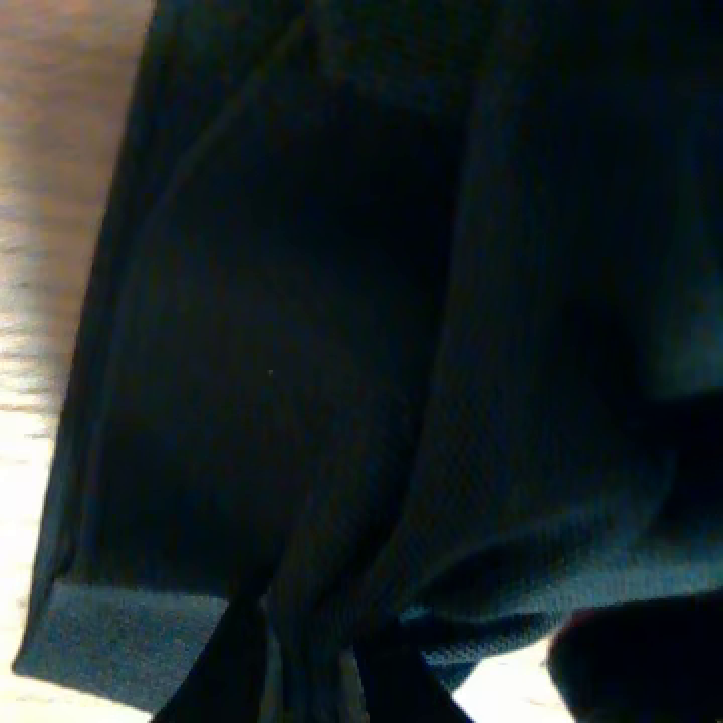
how much do we shift the wrist sideways to center the fingers on the black garment located at 414,161
Tell me briefly. Estimate: 1.4 centimeters right.
For pointing straight at the black garment located at 414,161, is the needed shift up or down in the camera frame? Tell me briefly. Up in the wrist-cam view.
